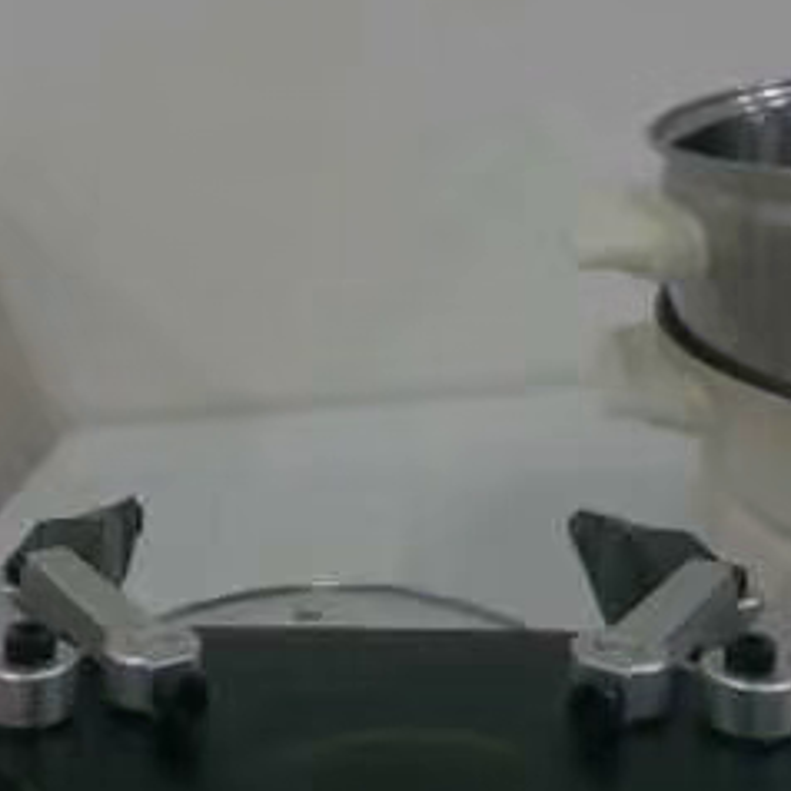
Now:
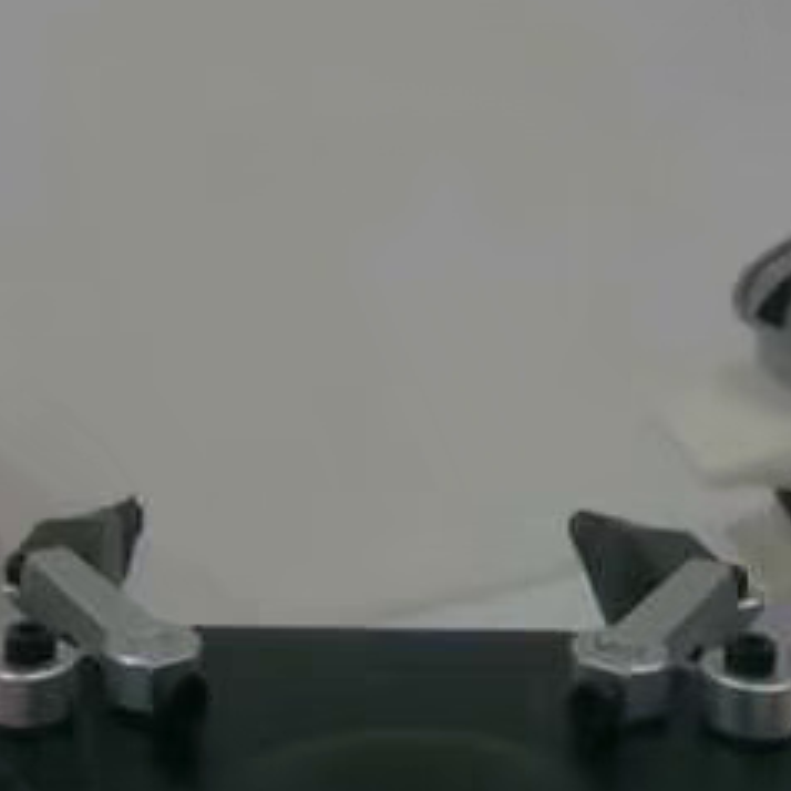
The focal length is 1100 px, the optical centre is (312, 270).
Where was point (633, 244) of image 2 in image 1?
[616, 92]
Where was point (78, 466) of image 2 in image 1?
[77, 222]
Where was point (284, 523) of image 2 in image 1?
[255, 301]
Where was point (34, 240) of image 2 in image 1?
[63, 6]
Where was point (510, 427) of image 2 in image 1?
[473, 245]
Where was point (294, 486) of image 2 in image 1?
[268, 269]
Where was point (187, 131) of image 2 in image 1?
out of view
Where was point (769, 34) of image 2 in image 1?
out of view
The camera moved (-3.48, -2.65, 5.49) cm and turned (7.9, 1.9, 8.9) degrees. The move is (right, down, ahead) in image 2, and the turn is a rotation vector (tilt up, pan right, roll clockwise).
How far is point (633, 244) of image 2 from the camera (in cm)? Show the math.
Match in image 1: (616, 92)
Lens distortion: small
Without the rotation = (616, 92) rotated by (-7.9, -1.9, -8.9) degrees = (554, 205)
Parallax in x = 554 - 633 = -79 px
Pixels from centre = 554 - 312 = 242 px
Depth = (focal length * move right - pixels from centre * move ahead) / parallax = (1100 * (-3.48) - 242 * 5.49) / (-79) = (-3828 - 1328.58) / (-79) = -5156.58 / (-79) = 65.3 cm
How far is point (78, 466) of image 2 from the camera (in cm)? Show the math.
Match in image 1: (77, 222)
Lens distortion: small
Without the rotation = (77, 222) rotated by (-7.9, -1.9, -8.9) degrees = (44, 414)
Parallax in y = 414 - 466 = -52 px
Pixels from centre = 414 - 270 = 144 px
Depth = (focal length * move down - pixels from centre * move ahead) / parallax = (1100 * (-2.65) - 144 * 5.49) / (-52) = (-2915 - 790.56) / (-52) = -3705.56 / (-52) = 71.3 cm
